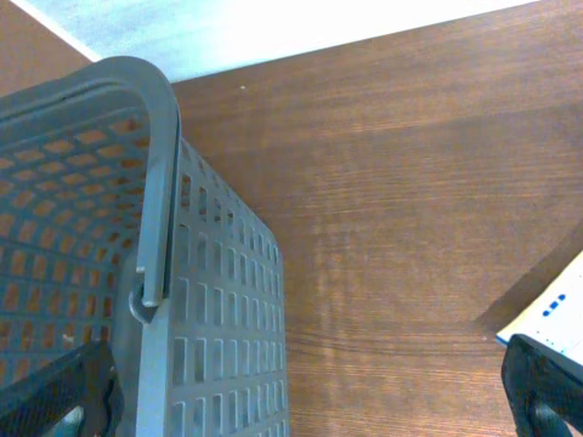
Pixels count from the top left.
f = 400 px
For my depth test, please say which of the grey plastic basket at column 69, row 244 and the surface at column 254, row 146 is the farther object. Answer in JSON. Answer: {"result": "surface at column 254, row 146"}
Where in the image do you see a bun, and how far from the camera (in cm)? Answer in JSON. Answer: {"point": null, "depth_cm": null}
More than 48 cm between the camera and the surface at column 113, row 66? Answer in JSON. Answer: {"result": false}
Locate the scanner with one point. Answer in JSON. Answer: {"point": null}
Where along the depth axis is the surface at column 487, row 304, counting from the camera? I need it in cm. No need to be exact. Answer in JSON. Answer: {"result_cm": 39}
